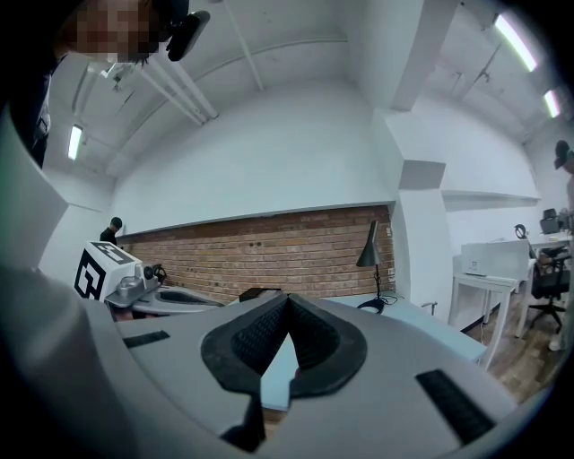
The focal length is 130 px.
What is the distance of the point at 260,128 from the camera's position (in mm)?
1143

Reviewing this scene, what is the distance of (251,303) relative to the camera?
8.4 centimetres

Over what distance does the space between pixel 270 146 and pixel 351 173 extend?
0.71m

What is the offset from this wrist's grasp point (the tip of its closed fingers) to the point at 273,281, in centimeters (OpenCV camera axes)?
(-11.9, 39.6, 94.1)

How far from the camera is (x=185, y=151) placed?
133.1 cm

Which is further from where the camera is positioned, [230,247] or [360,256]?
[230,247]

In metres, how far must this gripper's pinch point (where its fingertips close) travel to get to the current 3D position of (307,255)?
0.95

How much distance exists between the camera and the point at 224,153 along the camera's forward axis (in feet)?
3.85

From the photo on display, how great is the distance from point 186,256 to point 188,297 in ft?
4.84

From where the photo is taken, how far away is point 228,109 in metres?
1.33

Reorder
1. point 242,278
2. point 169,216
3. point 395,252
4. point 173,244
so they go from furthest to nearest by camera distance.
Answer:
1. point 173,244
2. point 169,216
3. point 242,278
4. point 395,252

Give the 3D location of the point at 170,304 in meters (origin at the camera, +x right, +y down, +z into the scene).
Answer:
(-0.132, 0.088, 0.111)

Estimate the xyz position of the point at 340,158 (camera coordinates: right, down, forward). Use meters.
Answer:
(0.403, -0.534, 0.956)

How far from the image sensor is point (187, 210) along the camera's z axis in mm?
1157

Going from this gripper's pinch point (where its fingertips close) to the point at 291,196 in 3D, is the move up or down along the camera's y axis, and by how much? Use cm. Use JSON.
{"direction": "up", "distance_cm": 27.2}

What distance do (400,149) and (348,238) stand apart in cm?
73.0

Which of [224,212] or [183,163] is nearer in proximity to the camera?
[224,212]

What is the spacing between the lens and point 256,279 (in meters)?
1.07

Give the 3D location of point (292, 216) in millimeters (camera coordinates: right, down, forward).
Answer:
(34, -82, 1097)

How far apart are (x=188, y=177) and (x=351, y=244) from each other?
170.7 cm

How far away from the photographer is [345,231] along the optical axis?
1.00m

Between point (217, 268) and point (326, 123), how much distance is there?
1.67 m

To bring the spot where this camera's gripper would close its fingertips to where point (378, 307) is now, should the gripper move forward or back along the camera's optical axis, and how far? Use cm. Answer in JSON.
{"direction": "forward", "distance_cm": 52.3}

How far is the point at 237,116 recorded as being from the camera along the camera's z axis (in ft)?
4.11

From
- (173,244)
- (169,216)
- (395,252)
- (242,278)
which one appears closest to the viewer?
(395,252)

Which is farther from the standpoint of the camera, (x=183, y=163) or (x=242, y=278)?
(x=183, y=163)

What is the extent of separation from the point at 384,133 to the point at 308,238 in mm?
1008
